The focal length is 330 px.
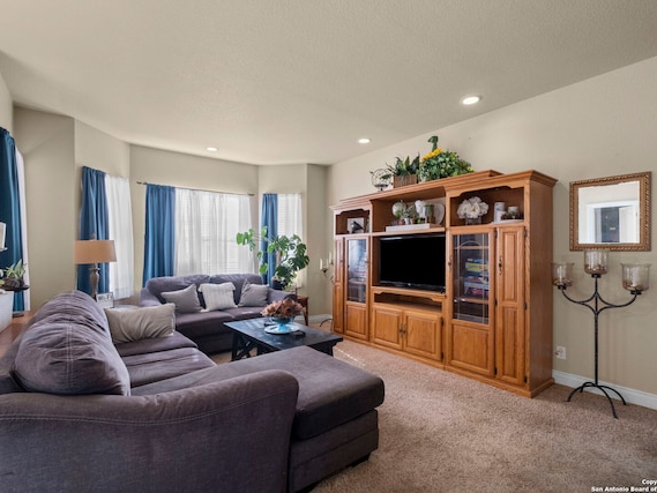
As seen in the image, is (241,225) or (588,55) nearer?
(588,55)

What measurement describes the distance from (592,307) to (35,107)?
5593 millimetres

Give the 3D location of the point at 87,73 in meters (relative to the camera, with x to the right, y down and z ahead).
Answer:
(-1.96, -1.40, 2.63)

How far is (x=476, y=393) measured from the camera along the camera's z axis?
9.40ft

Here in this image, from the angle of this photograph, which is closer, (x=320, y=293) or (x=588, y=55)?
(x=588, y=55)

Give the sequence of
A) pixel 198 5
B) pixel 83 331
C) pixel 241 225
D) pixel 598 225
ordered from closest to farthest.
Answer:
pixel 83 331 < pixel 198 5 < pixel 598 225 < pixel 241 225

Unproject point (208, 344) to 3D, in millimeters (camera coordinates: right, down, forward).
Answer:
(-1400, 1141, 3811)

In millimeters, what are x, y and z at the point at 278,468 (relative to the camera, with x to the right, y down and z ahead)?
(-215, 953, 1416)

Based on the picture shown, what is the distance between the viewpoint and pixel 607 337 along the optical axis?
2798 mm

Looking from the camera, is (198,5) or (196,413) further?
(198,5)

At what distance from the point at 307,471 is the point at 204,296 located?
10.4 ft

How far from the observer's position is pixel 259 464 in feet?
4.42

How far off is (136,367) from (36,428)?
1298 millimetres

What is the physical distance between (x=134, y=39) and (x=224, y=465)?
102 inches

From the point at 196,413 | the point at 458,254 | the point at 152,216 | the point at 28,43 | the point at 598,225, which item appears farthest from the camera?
the point at 152,216

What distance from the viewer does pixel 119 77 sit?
2.69 m

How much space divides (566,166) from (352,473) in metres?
3.04

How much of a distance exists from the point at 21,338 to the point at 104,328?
640 millimetres

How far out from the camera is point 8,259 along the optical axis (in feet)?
9.02

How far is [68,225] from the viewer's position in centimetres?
359

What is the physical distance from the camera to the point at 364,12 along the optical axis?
200 centimetres

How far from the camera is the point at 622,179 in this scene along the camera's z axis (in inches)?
106

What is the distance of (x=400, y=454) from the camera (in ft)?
6.58
